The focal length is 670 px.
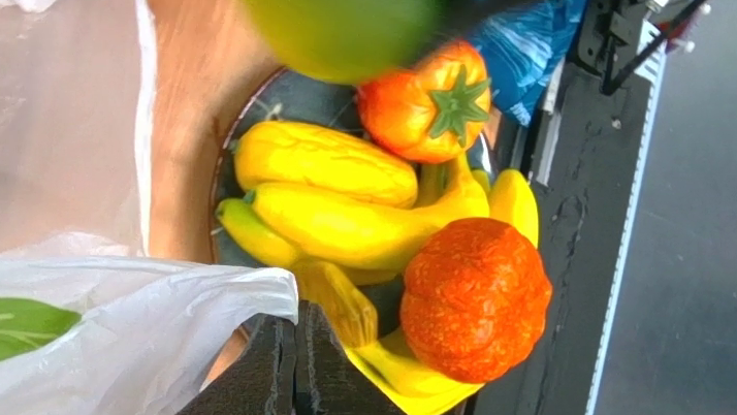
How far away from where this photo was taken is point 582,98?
0.55 metres

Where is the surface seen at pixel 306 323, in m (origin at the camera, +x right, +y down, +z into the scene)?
(-0.013, 0.023, 0.134)

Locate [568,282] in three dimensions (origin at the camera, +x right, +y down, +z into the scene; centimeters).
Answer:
(15.4, 5.9, 53.8)

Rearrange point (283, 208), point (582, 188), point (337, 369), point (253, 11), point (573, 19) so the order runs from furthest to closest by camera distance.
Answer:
point (582, 188) > point (573, 19) > point (283, 208) > point (253, 11) > point (337, 369)

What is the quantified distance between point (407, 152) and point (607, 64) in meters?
0.26

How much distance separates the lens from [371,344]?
341 millimetres

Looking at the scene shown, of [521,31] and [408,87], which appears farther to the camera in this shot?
[521,31]

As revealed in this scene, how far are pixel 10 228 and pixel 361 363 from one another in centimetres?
19.0

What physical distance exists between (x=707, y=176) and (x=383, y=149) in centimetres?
40.2

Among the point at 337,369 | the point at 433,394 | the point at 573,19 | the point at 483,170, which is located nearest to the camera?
the point at 337,369

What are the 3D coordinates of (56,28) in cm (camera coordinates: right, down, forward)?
(-15.6, -9.0, 32.4)

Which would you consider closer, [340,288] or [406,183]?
[340,288]

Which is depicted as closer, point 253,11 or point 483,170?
point 253,11

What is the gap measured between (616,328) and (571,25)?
0.25 meters

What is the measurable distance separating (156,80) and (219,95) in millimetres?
37

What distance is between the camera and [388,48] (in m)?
0.18

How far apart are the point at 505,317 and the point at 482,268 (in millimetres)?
26

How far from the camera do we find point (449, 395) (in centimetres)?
36.4

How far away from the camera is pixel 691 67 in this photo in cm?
63.9

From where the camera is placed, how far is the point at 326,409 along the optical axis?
0.09 metres

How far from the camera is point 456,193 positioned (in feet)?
1.29

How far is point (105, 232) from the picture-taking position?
336 millimetres

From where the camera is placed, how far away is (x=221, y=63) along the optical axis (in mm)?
376
